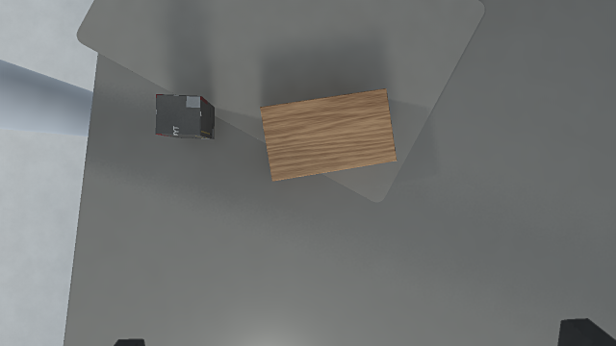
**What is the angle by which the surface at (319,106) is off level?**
roughly 0 deg

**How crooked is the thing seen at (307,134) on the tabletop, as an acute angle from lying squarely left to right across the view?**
roughly 9 deg

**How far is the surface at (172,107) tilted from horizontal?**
roughly 0 deg

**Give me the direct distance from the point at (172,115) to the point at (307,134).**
roughly 12 centimetres

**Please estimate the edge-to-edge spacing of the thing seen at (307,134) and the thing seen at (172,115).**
roughly 5 centimetres

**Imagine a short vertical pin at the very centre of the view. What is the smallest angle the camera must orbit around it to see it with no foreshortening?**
roughly 84 deg

